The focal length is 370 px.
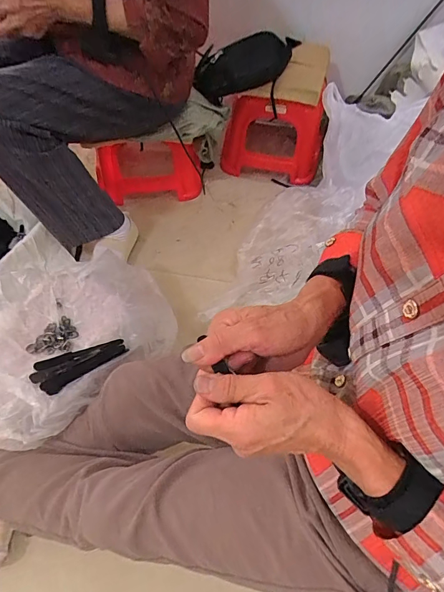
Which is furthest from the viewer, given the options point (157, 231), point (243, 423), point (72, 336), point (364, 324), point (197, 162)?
point (197, 162)

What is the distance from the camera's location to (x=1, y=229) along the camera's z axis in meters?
1.02

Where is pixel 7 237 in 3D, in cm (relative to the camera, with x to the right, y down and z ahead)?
(-58.6, -15.9, 101.8)

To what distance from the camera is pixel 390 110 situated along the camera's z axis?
49.03 inches

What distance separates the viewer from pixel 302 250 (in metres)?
0.97

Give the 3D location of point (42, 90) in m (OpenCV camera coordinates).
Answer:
(-0.345, -0.395, 0.719)

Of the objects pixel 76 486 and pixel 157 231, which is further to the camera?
pixel 157 231

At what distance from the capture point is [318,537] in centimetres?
38.6

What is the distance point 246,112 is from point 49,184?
696 mm

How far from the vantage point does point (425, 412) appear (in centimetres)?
22.0

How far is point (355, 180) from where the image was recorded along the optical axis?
0.97 meters

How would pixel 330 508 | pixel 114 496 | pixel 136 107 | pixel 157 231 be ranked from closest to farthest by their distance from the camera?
pixel 330 508, pixel 114 496, pixel 136 107, pixel 157 231

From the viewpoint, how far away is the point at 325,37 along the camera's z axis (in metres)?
1.29

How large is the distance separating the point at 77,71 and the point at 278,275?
0.58 meters

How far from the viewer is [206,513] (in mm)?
428

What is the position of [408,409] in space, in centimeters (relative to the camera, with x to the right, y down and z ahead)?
(11.8, 7.2, 23.7)

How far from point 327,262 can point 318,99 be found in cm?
90.9

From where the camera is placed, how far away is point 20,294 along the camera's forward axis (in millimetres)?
758

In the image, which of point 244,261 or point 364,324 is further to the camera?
point 244,261

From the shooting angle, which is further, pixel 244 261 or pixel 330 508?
pixel 244 261

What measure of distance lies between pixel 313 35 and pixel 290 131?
1.006ft

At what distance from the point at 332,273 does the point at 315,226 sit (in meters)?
0.71

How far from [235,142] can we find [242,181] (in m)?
0.13
